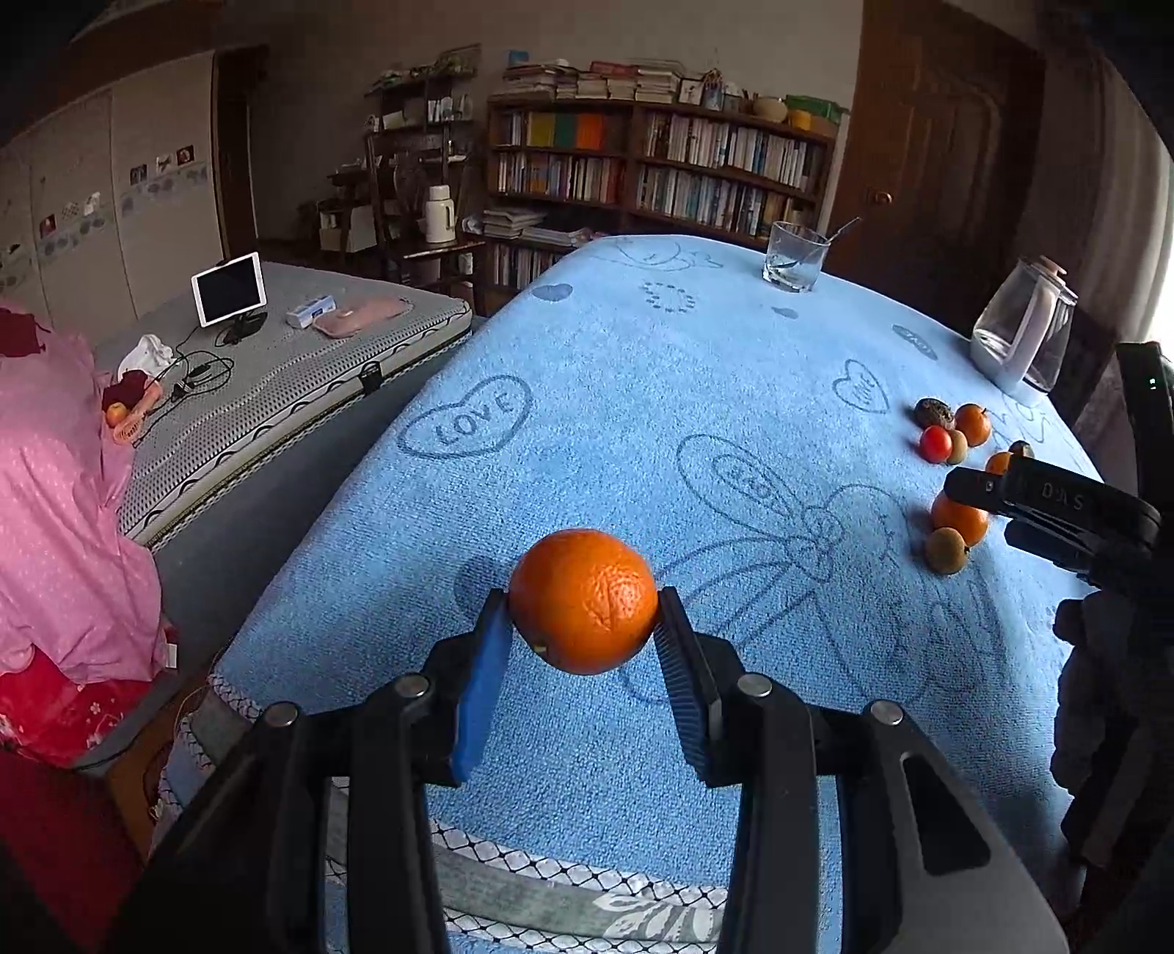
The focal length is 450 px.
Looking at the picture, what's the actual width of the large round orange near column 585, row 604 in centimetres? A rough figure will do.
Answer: 4
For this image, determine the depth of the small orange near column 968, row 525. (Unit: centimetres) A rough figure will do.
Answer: 19
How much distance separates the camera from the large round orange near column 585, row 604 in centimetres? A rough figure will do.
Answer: 10
